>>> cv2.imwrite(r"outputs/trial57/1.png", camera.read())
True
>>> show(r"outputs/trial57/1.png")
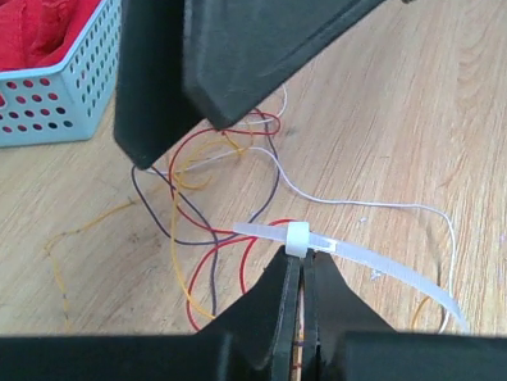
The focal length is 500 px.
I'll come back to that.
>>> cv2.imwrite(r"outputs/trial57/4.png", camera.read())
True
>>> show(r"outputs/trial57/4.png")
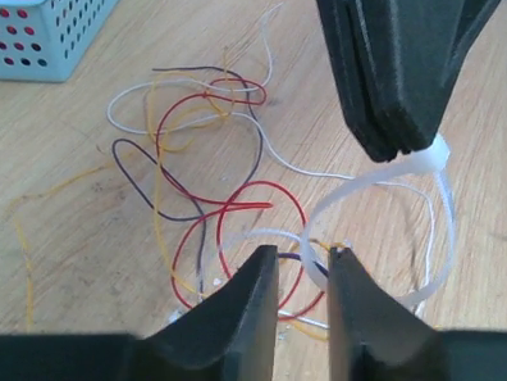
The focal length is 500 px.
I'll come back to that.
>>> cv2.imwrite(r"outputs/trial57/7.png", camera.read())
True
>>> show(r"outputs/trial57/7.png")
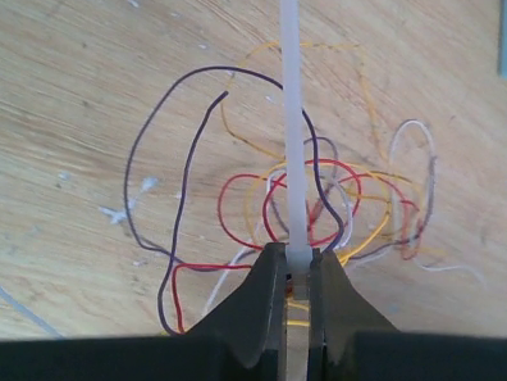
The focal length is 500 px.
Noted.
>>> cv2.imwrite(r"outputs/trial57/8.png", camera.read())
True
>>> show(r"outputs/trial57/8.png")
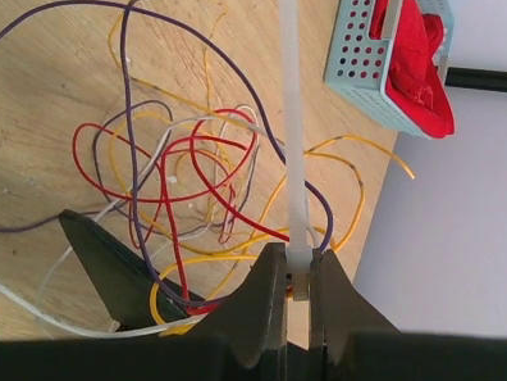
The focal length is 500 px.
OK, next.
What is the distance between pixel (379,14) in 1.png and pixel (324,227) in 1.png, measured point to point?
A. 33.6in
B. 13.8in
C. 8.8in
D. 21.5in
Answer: B
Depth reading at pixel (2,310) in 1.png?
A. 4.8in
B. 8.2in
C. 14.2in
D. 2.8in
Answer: C
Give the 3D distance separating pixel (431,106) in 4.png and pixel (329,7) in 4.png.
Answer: 1.0in
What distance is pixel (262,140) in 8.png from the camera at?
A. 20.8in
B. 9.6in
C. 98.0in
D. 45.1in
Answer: A
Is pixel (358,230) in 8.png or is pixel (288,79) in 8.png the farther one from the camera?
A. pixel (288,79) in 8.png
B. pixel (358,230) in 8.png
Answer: B
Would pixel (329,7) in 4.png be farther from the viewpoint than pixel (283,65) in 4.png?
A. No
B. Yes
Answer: A
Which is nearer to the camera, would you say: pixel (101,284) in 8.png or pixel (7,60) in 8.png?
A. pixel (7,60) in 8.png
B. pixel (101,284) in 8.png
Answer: B
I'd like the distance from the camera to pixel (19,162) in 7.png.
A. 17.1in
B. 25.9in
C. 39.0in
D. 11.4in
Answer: D
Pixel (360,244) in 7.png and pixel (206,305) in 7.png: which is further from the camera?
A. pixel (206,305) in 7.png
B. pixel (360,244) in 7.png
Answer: B
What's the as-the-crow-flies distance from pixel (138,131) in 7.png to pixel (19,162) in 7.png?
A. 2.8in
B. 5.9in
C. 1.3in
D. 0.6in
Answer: A
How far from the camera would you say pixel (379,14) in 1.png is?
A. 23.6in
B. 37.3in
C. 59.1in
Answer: A
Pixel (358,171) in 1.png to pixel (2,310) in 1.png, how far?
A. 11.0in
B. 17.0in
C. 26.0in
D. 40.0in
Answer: A
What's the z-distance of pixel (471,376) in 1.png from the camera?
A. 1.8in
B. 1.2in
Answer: B
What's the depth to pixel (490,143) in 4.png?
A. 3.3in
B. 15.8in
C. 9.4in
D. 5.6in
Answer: B
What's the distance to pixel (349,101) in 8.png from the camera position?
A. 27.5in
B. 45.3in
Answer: A
